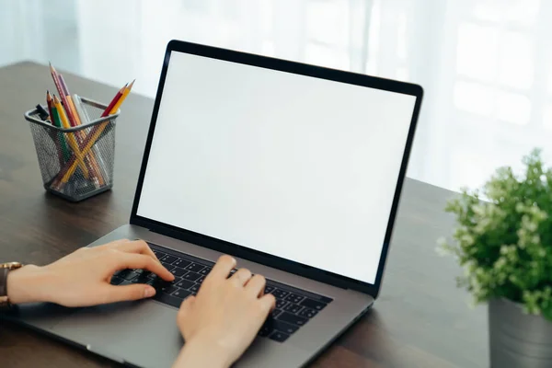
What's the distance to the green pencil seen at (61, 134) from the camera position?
1.45m

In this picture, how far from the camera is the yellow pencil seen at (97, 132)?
1.48m

